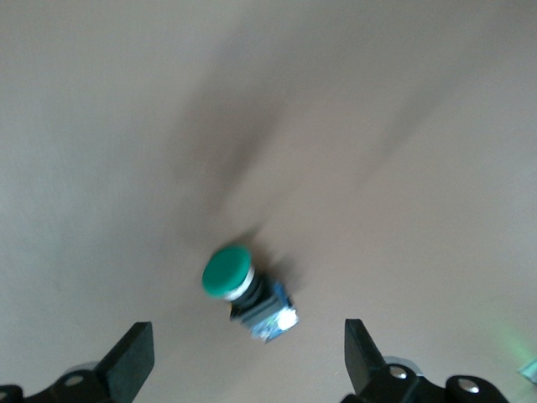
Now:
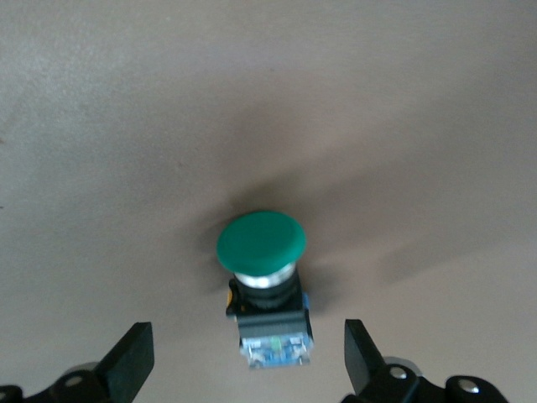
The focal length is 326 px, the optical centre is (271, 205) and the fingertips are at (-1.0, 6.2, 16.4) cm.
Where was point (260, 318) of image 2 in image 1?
[251, 311]
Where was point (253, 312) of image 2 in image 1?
[245, 310]
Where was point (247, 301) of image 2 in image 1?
[238, 306]
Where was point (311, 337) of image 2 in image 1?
[293, 305]
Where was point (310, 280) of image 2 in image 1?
[279, 271]
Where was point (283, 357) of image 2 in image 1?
[280, 326]
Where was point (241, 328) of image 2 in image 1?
[244, 322]
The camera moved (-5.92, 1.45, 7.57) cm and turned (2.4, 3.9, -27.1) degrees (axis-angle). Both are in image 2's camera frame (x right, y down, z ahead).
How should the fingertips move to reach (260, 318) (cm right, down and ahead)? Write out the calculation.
Match in image 1: (251, 311)
Lens distortion: small
Corrected for the turn = (251, 311) rotated by (-2.4, -3.9, 27.1) degrees = (178, 301)
Disparity in x = 178 - 260 = -82 px
Pixels from centre = 178 - 271 = -93 px
Depth = (focal length * move right - pixels from centre * move ahead) / disparity = (326 * (-5.92) - (-93) * 7.57) / (-82) = (-1929.92 - (-704.01)) / (-82) = -1225.91 / (-82) = 15.0 cm
Right of the camera = (x - centre x) * depth / focal length = (260 - 271) * 15.0 / 326 = -0.5 cm
Down from the camera = (y - centre y) * depth / focal length = (318 - 205) * 15.0 / 326 = 5.2 cm
Offset = (right, down, depth) - fingertips = (-0.5, 5.2, 15.0) - (-1.0, 6.2, 16.4) = (0.5, -1.0, -1.4) cm
Is that point where the fingertips would close? maybe
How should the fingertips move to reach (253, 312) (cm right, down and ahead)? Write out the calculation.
Match in image 1: (245, 310)
Lens distortion: small
Corrected for the turn = (245, 310) rotated by (-2.4, -3.9, 27.1) degrees = (173, 297)
Disparity in x = 173 - 253 = -80 px
Pixels from centre = 173 - 271 = -98 px
Depth = (focal length * move right - pixels from centre * move ahead) / disparity = (326 * (-5.92) - (-98) * 7.57) / (-80) = (-1929.92 - (-741.86)) / (-80) = -1188.06 / (-80) = 14.9 cm
Right of the camera = (x - centre x) * depth / focal length = (253 - 271) * 14.9 / 326 = -0.8 cm
Down from the camera = (y - centre y) * depth / focal length = (312 - 205) * 14.9 / 326 = 4.9 cm
Offset = (right, down, depth) - fingertips = (-0.8, 4.9, 14.9) - (-1.0, 6.2, 16.4) = (0.2, -1.3, -1.5) cm
Is that point where the fingertips would close? maybe
